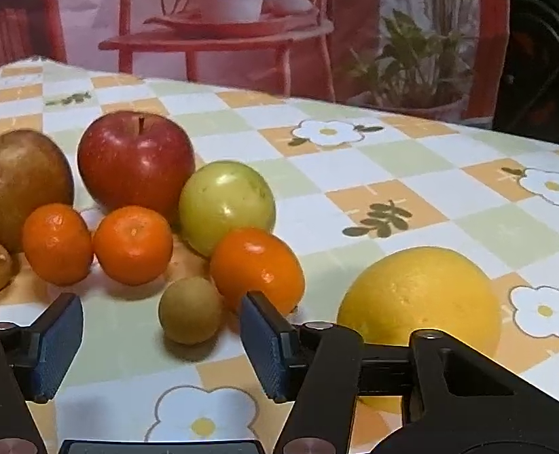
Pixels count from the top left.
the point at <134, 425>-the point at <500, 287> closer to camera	point at <134, 425>
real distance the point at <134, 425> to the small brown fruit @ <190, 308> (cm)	5
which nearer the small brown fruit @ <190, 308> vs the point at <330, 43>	small brown fruit @ <190, 308>
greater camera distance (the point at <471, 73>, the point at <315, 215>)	point at <471, 73>
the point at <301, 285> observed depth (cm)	22
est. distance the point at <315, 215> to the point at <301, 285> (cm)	9
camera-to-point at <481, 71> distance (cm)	122
